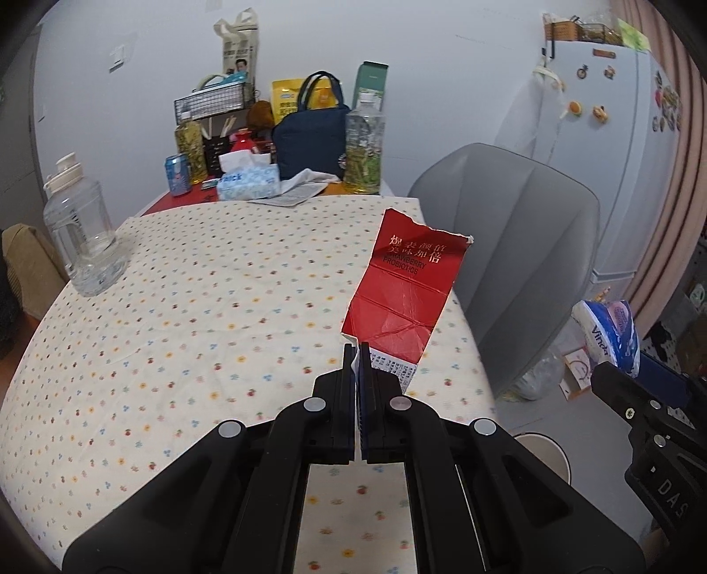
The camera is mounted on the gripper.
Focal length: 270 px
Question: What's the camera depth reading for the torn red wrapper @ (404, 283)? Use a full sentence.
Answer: Along the camera's viewing axis, the torn red wrapper @ (404, 283) is 14.1 cm out.

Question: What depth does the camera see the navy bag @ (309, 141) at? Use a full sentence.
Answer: The range from the camera to the navy bag @ (309, 141) is 58.8 cm.

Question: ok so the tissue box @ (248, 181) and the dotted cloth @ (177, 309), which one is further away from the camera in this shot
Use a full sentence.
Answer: Out of the tissue box @ (248, 181) and the dotted cloth @ (177, 309), the one further from the camera is the tissue box.

